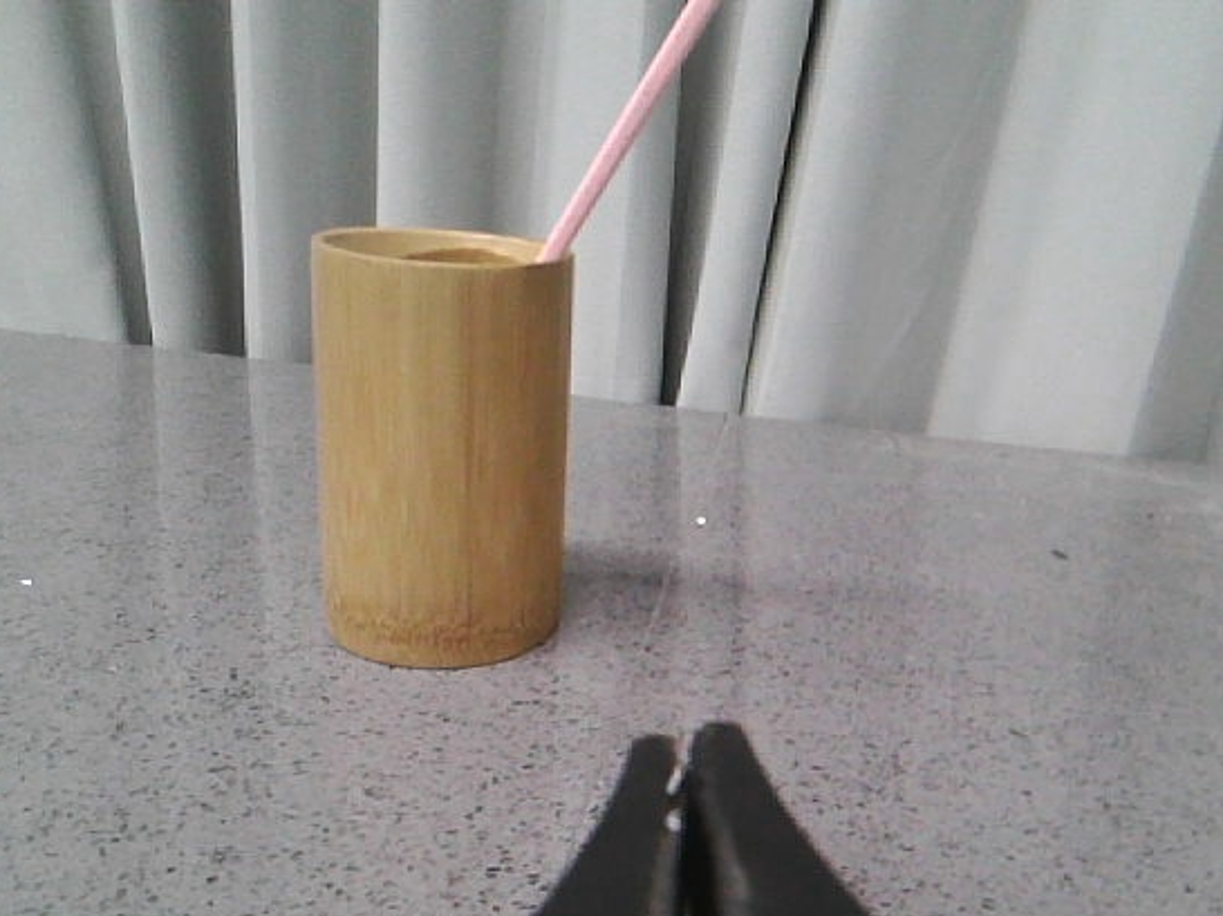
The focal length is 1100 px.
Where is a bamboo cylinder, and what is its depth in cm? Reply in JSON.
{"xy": [442, 325], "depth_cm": 30.6}
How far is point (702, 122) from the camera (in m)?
0.654
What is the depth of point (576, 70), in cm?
63.8
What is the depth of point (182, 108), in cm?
67.4
